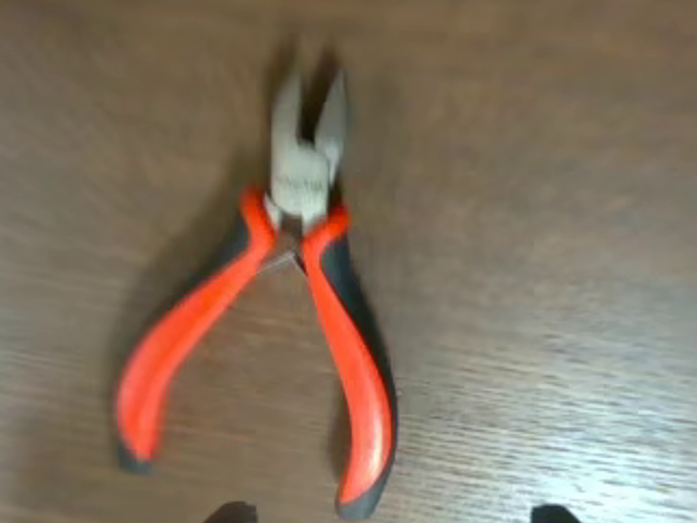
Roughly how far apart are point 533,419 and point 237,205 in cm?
9.3

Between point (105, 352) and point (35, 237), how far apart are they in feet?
0.110

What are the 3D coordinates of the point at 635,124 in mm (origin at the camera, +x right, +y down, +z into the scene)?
(63, -30, 152)

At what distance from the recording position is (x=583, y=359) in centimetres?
17.3

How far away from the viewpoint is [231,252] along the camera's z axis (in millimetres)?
167

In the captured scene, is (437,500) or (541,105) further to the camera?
(437,500)

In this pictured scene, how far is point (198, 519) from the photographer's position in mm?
202

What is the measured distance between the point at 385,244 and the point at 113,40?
75 mm

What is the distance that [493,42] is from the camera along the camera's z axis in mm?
150

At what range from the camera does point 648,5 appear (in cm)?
14.4

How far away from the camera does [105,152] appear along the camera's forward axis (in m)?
0.167

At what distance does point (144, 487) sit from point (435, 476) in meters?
0.082

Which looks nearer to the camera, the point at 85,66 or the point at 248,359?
the point at 85,66

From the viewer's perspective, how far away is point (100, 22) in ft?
0.514

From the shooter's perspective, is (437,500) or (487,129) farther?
(437,500)

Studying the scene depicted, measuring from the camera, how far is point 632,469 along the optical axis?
182mm

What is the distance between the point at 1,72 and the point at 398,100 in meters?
0.089

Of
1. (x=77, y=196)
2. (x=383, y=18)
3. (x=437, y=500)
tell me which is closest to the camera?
(x=383, y=18)

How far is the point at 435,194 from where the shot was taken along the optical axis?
16.2 centimetres

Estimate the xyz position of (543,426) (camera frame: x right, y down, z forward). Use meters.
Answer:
(0.051, 0.043, 0.180)

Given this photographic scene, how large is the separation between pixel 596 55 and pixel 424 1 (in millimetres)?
38

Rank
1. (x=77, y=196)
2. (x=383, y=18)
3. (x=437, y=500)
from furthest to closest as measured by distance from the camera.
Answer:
(x=437, y=500) > (x=77, y=196) > (x=383, y=18)

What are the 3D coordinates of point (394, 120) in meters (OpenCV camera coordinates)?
(0.010, -0.031, 0.157)
